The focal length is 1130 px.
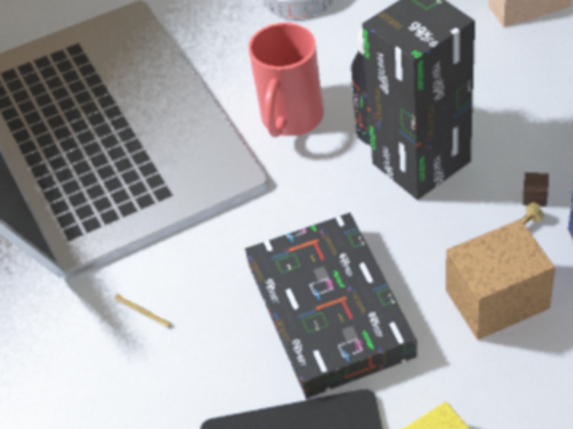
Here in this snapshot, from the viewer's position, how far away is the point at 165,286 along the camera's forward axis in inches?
43.28

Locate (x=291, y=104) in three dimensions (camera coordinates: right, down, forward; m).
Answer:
(0.006, -0.112, 1.170)

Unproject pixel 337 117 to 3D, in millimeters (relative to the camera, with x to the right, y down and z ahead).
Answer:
(55, -104, 1218)

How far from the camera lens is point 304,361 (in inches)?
39.09

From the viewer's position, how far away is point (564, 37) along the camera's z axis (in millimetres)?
1261

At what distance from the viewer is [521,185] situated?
113.1cm

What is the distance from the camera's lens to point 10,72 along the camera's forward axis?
50.90 inches

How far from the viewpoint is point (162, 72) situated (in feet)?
4.169

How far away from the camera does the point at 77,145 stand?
3.974 ft

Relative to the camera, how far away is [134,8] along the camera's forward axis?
1343 millimetres

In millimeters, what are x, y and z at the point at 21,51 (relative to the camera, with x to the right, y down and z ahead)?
(-293, -181, 1314)

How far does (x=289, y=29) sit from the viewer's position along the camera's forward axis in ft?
3.864
